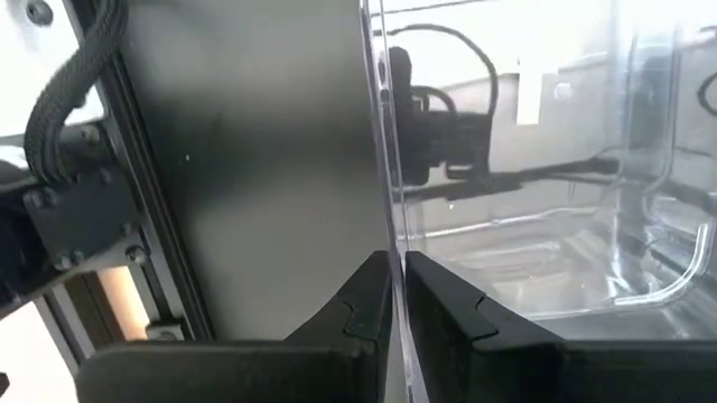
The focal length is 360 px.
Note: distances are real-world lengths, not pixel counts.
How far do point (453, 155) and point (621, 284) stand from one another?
0.383 feet

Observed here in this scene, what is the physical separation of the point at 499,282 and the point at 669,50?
126mm

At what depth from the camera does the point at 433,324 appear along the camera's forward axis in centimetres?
7.5

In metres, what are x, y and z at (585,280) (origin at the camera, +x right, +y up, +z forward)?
(0.118, -0.039, 0.189)

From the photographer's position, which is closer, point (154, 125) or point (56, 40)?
point (56, 40)

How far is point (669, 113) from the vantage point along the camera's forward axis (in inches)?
6.32

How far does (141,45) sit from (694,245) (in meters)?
0.278

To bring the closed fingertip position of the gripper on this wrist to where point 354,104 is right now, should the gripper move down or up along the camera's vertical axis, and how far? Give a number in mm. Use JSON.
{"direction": "up", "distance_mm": 64}

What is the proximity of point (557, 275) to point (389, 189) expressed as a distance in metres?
0.100

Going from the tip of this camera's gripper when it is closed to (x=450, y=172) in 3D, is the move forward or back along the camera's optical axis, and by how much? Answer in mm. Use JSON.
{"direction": "forward", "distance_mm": 61}

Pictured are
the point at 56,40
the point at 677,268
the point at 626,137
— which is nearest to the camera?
the point at 56,40

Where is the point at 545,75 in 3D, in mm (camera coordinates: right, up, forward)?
(80, 56, 156)

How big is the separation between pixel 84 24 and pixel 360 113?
112 mm

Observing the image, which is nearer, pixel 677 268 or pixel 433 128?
pixel 433 128

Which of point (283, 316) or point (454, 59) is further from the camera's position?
point (283, 316)

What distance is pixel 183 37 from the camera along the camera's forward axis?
15.3 cm

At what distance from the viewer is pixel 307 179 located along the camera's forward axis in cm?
17.5

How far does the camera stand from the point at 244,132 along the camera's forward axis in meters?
0.167

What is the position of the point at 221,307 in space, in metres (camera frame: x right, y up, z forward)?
(-0.078, -0.057, 0.201)

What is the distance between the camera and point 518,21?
149mm

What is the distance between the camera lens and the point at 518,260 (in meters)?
0.186

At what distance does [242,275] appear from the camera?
0.194 m

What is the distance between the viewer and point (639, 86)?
15.7cm

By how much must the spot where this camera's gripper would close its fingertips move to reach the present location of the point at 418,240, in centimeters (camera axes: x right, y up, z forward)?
(1.8, 0.2, 7.1)

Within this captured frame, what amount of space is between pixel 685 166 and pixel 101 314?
0.292 m

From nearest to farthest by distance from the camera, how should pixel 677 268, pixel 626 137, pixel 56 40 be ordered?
pixel 56 40 < pixel 626 137 < pixel 677 268

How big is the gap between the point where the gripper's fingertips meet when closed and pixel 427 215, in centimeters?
7.3
